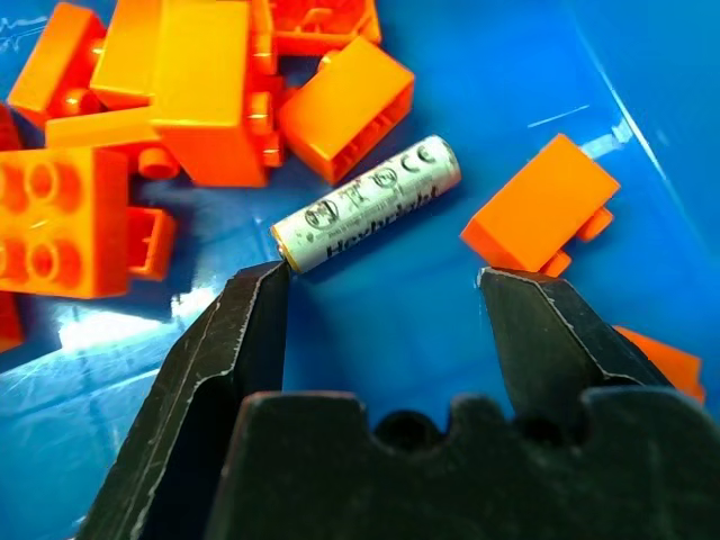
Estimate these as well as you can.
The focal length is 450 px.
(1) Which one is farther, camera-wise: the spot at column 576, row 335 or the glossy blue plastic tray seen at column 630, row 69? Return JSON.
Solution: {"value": "glossy blue plastic tray seen at column 630, row 69"}
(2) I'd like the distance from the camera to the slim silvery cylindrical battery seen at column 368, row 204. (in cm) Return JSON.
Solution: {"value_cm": 10.0}
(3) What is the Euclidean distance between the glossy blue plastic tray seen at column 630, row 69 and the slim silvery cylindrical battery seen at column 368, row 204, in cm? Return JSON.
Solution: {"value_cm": 8.2}
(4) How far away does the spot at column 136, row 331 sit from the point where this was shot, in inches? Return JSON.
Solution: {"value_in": 4.0}
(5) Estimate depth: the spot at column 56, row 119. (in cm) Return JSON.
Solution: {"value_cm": 10.1}
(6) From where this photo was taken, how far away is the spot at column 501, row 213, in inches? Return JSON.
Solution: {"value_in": 3.9}
